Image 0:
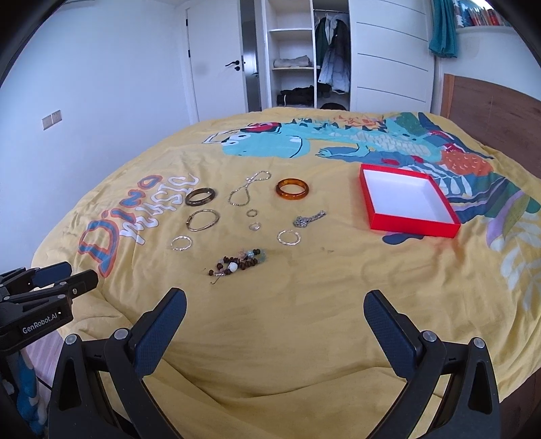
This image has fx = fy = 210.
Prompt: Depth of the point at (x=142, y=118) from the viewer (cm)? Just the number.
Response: 149.9

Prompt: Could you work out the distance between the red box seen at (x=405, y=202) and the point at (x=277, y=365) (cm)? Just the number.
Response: 42.8

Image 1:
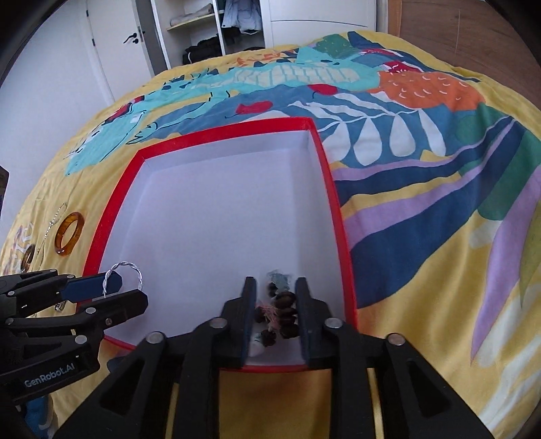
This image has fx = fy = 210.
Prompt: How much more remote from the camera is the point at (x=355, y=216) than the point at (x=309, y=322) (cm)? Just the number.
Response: 7.1

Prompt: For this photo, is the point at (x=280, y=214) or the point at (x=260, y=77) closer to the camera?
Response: point at (x=280, y=214)

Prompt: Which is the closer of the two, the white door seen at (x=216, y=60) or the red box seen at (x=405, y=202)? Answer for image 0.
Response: red box

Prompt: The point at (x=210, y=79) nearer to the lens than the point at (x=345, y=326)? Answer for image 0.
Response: no

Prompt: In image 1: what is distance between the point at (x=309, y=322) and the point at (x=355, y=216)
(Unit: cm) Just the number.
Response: 9.9

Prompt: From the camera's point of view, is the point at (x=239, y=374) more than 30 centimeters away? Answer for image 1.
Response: no

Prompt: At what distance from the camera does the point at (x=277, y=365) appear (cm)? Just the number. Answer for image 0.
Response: 19.9

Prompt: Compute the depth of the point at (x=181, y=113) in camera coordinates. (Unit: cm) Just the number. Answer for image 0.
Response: 204.4

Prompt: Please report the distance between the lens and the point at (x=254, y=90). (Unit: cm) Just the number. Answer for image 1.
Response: 35.0

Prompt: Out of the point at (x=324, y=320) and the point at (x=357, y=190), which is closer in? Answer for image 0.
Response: point at (x=324, y=320)

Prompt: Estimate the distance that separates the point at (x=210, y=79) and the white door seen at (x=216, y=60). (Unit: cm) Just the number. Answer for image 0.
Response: 24.7

